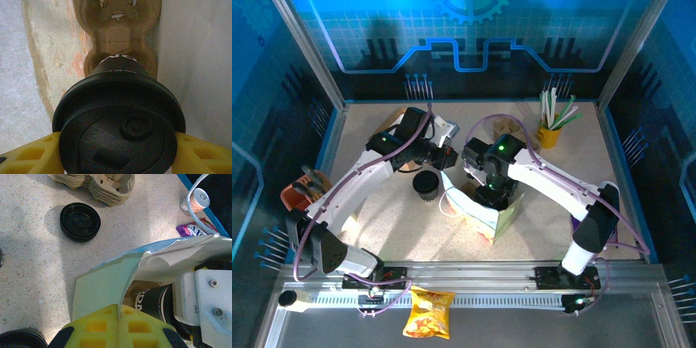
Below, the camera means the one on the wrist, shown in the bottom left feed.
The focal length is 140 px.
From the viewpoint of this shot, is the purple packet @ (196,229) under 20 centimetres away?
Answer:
no
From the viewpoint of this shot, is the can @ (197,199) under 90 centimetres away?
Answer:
yes
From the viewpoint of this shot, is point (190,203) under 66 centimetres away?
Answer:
yes
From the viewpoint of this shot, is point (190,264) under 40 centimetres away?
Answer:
yes
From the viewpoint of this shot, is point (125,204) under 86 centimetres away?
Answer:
yes
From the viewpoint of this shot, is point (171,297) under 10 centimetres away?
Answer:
no
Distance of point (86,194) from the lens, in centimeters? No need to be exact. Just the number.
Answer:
38
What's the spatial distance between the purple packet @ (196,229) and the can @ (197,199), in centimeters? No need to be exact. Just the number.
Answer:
10
